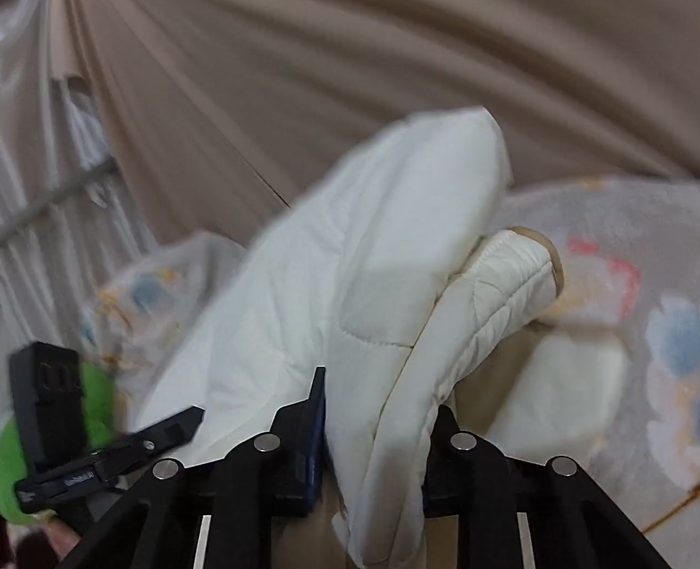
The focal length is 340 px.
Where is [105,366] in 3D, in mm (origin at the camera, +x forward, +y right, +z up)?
(532, -496, -160)

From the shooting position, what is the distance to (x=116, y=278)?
61.6 centimetres

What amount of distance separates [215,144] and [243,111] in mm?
114

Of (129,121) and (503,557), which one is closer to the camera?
(503,557)

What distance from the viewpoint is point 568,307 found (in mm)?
224

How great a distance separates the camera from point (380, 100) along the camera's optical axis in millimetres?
357

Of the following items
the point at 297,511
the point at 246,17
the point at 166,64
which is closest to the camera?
the point at 297,511

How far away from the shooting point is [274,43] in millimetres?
345

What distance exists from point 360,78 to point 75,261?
68.3 cm

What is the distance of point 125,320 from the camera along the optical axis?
577 mm

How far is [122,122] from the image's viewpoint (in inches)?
22.21

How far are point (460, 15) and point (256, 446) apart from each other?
36.6cm

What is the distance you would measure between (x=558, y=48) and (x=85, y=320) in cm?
89.8

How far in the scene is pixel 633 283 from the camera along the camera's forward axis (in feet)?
0.639

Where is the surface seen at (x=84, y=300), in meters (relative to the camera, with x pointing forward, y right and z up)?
(0.575, -0.594, -0.030)

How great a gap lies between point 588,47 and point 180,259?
776mm

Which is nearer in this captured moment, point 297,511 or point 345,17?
point 297,511

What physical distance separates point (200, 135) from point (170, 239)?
0.309m

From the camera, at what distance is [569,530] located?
0.040 m

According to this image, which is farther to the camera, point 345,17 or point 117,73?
point 117,73

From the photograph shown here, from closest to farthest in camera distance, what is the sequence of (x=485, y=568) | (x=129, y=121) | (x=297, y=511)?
1. (x=485, y=568)
2. (x=297, y=511)
3. (x=129, y=121)

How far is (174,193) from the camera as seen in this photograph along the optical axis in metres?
0.691

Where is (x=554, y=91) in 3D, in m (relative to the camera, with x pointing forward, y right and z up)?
(0.254, 0.206, 0.201)
